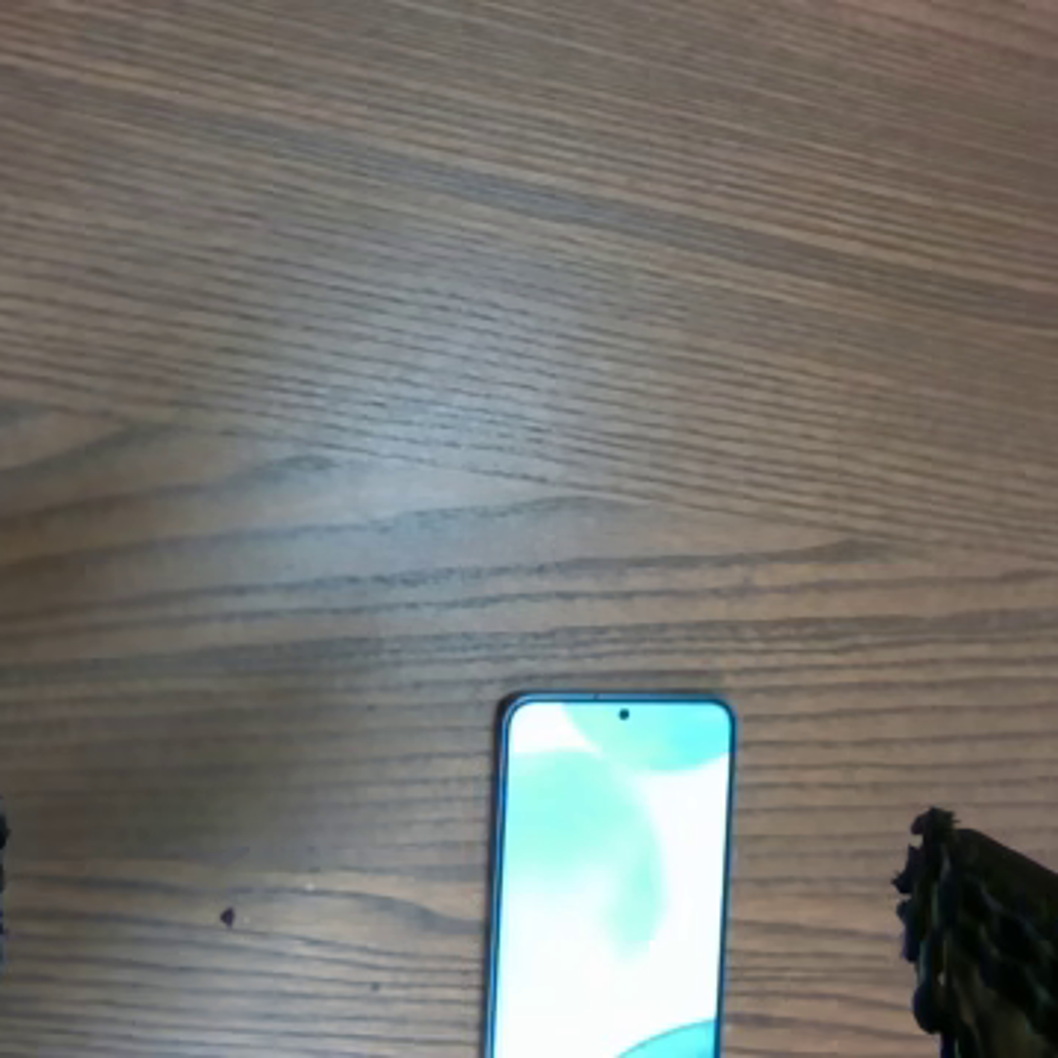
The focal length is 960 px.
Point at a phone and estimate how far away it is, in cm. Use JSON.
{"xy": [615, 759], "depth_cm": 28.8}
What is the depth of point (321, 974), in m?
0.28
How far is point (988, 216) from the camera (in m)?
0.33
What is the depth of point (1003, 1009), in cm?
8.2
